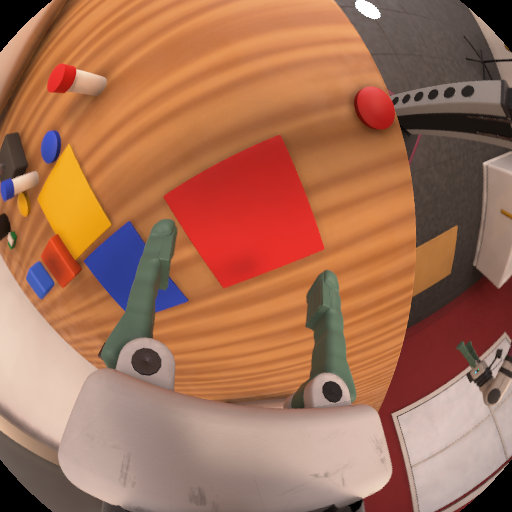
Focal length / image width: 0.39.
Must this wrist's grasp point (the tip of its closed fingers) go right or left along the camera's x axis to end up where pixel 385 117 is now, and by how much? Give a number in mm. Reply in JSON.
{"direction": "right", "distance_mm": 141}

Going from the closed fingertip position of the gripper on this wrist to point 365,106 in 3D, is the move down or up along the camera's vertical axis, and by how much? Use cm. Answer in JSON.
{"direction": "up", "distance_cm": 15.4}

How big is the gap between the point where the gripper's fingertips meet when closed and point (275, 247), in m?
0.095

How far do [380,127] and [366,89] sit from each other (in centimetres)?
4.4

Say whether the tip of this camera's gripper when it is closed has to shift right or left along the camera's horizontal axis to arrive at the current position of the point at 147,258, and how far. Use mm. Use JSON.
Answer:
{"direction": "left", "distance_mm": 47}

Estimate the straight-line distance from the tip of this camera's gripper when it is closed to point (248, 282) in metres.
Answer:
0.124

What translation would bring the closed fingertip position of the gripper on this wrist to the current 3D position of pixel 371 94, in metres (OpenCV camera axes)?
(0.123, -0.168, -0.008)

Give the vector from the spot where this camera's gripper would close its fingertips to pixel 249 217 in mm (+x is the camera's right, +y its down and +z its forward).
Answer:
(-1, -45, 72)

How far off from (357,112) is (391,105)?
4.4cm

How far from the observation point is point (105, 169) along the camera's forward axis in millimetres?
174

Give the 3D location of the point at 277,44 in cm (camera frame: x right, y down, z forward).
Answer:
(2.1, -21.1, 11.4)

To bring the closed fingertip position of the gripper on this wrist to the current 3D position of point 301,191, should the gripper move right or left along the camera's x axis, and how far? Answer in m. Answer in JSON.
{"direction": "right", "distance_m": 0.053}

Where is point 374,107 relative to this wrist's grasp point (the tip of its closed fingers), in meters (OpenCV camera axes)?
(0.127, -0.156, -0.001)

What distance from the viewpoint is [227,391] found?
45.3 centimetres

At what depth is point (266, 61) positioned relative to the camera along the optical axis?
12.6 centimetres

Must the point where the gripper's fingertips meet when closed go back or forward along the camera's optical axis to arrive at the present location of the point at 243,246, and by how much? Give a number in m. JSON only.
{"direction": "forward", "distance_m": 0.089}

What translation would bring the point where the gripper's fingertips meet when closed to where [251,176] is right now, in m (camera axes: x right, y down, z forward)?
(0.001, -0.083, 0.050)

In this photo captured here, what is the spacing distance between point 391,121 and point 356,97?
4.6cm

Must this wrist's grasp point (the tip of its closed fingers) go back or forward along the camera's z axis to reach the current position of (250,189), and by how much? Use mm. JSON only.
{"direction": "forward", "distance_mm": 56}

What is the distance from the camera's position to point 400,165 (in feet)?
0.569
